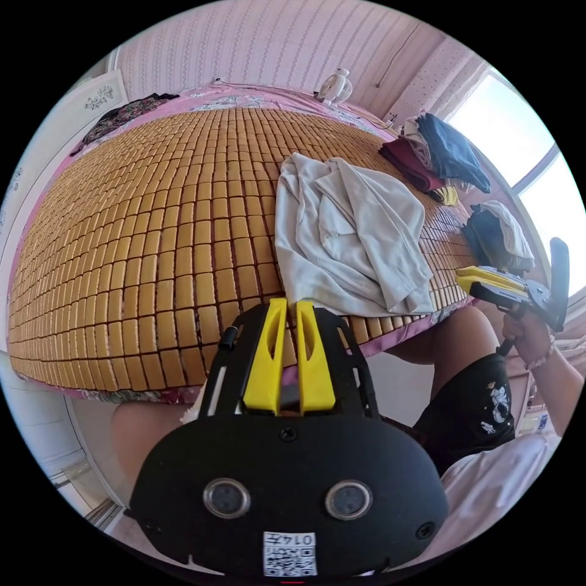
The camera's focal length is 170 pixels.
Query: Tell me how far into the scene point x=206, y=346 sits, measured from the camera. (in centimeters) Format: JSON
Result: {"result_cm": 22.3}
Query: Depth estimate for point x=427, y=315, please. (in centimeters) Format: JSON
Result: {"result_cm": 35.5}
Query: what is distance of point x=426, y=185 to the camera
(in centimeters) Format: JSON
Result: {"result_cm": 53.5}
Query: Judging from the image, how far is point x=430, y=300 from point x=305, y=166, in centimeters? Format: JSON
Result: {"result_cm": 44.5}
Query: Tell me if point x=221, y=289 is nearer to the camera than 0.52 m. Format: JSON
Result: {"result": true}
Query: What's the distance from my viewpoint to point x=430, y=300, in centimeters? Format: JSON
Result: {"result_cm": 34.2}
